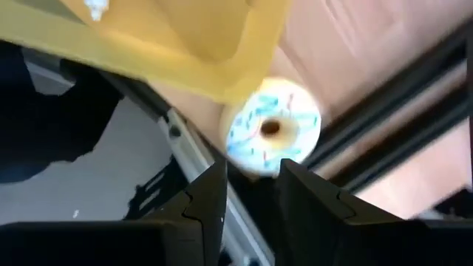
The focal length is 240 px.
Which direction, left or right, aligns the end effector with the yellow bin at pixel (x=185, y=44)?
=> left
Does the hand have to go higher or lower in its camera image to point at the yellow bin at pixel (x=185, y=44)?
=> up
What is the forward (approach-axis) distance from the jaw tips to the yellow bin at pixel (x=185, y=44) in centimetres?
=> around 10.1 cm
